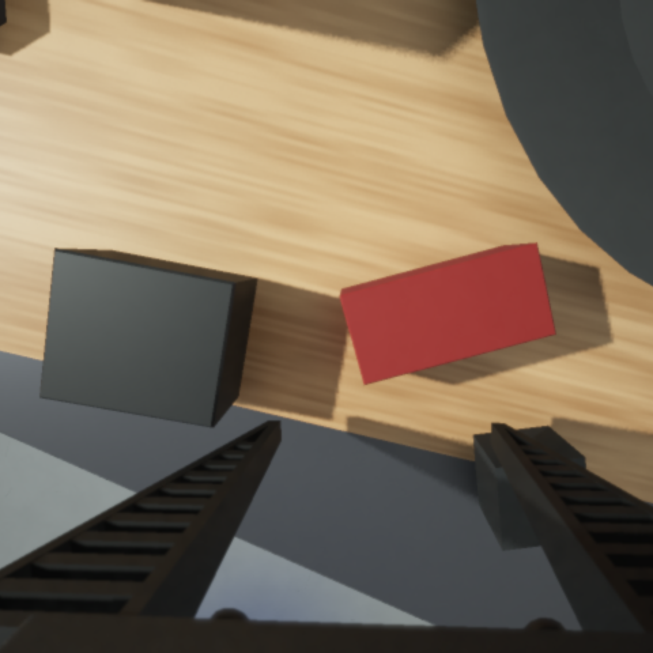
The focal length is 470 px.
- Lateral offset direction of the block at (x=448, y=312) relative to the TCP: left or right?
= right
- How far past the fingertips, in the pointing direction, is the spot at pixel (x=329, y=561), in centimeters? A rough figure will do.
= 2
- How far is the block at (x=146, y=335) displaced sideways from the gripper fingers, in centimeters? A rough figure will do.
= left by 7
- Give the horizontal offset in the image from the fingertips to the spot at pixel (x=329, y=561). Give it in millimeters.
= left by 20
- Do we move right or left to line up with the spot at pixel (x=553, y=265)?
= right
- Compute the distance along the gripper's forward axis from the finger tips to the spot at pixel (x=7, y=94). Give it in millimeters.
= 17
